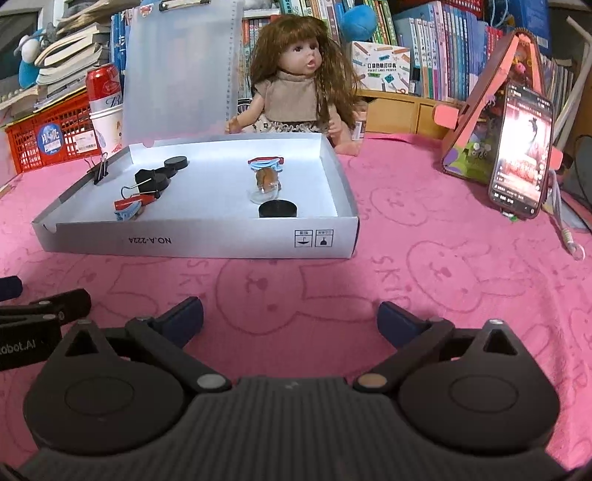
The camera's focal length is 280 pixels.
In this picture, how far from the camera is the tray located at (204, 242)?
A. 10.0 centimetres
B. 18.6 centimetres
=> B
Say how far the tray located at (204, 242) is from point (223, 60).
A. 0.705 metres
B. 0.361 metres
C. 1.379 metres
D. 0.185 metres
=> B
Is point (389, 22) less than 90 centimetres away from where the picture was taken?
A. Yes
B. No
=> A
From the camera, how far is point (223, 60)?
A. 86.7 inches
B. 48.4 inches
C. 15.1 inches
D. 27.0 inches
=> C
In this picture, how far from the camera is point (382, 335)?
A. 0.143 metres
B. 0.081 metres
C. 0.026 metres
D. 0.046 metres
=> A
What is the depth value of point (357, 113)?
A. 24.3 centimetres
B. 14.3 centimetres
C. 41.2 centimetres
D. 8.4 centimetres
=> C
